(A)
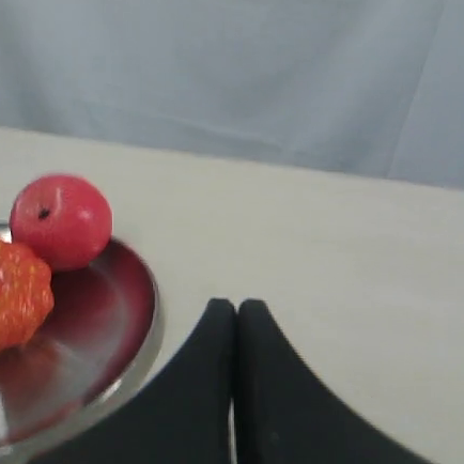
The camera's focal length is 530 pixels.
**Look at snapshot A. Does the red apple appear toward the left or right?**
Left

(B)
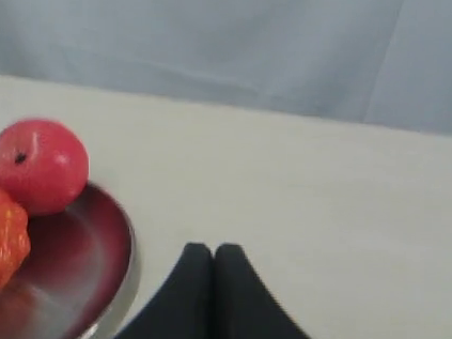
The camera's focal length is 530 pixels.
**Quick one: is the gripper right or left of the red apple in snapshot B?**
Right

